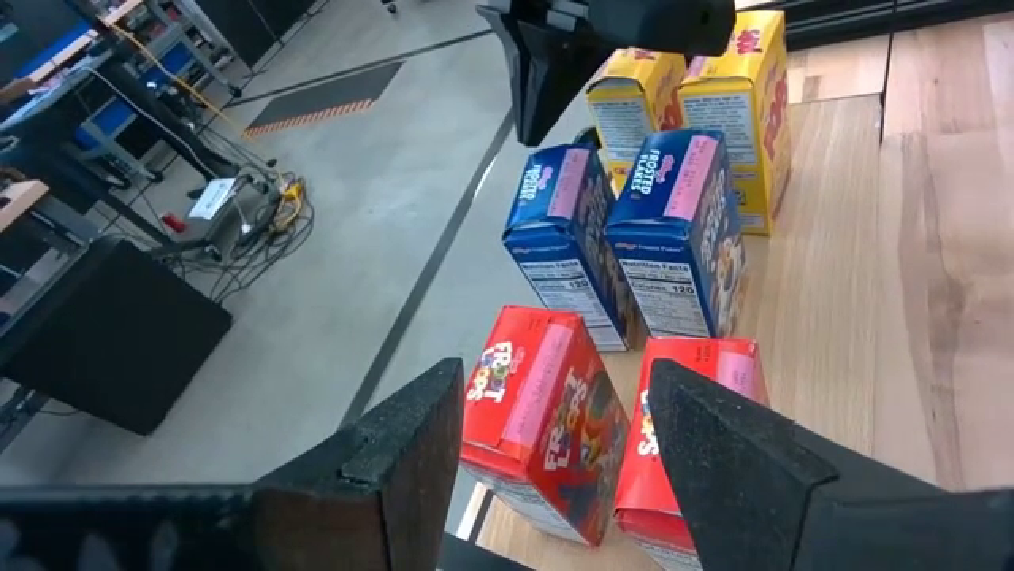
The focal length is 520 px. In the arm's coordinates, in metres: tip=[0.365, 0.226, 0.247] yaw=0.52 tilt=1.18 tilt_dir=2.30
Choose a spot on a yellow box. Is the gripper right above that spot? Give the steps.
Yellow box: at (636, 84)
Spot straight below the gripper: (655, 512)
Gap right in the picture: about 0.039 m, ignoring height (the point only appears left of the landing spot because of the viewpoint)
Gap up in the picture: about 0.241 m
Picture right, in the arm's axes = (cos(yaw), sin(yaw)) = (cos(0.52), sin(0.52)) = (0.868, 0.497)
Picture up, in the arm's axes = (-sin(yaw), cos(yaw)) = (-0.497, 0.868)
Move = gap right * picture right + gap up * picture up = 0.039 * (0.868, 0.497) + 0.241 * (-0.497, 0.868) = (-0.086, 0.229) m
Target = tip + move = (0.365, 0.226) + (-0.086, 0.229) = (0.279, 0.455) m
Length of the move = sqrt((-0.086)^2 + 0.229^2) = 0.245 m
Lined up (within 0.02 m)? 0.245 >= 0.02, so no
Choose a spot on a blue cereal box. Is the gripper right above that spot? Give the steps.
Blue cereal box: at (674, 219)
Spot straight below the gripper: (655, 512)
Gap right in the picture: about 0.034 m
Gap up in the picture: about 0.121 m
Picture right, in the arm's axes = (cos(yaw), sin(yaw)) = (cos(0.52), sin(0.52)) = (0.868, 0.497)
Picture up, in the arm's axes = (-sin(yaw), cos(yaw)) = (-0.497, 0.868)
Move = gap right * picture right + gap up * picture up = 0.034 * (0.868, 0.497) + 0.121 * (-0.497, 0.868) = (-0.031, 0.122) m
Target = tip + move = (0.365, 0.226) + (-0.031, 0.122) = (0.334, 0.348) m
Length of the move = sqrt((-0.031)^2 + 0.122^2) = 0.126 m
Lined up (within 0.02 m)? 0.126 >= 0.02, so no
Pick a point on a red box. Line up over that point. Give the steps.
Red box: at (723, 359)
Spot straight below the gripper: (655, 512)
Gap right in the picture: about 0.034 m
Gap up in the picture: about 0.046 m
Picture right, in the arm's axes = (cos(yaw), sin(yaw)) = (cos(0.52), sin(0.52)) = (0.868, 0.497)
Picture up, in the arm's axes = (-sin(yaw), cos(yaw)) = (-0.497, 0.868)
Move = gap right * picture right + gap up * picture up = 0.034 * (0.868, 0.497) + 0.046 * (-0.497, 0.868) = (0.007, 0.057) m
Target = tip + move = (0.365, 0.226) + (0.007, 0.057) = (0.372, 0.283) m
Length of the move = sqrt(0.007^2 + 0.057^2) = 0.057 m
Lined up already (within 0.02 m)? 0.057 >= 0.02, so no
